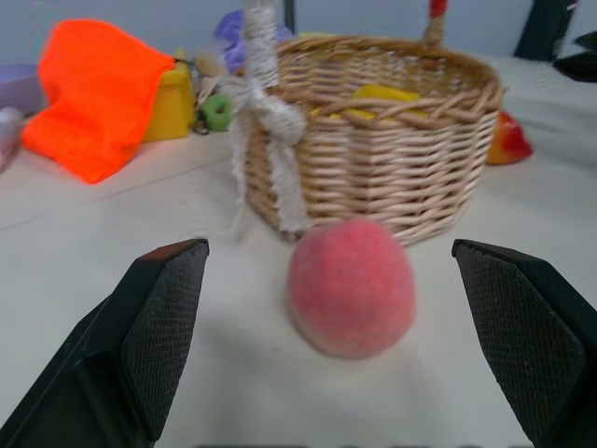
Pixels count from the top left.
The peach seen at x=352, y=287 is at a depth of 0.161 m.
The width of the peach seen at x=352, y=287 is 0.063 m.
